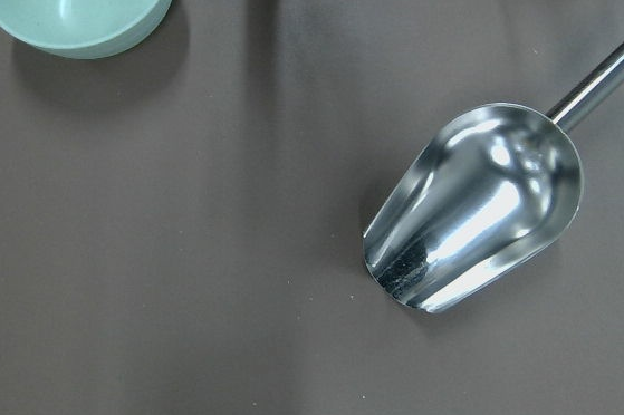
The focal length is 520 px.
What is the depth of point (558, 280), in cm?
34.8
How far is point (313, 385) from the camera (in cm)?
33.7
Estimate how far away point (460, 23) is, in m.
0.39
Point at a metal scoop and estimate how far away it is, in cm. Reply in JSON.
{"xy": [490, 193], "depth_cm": 34.1}
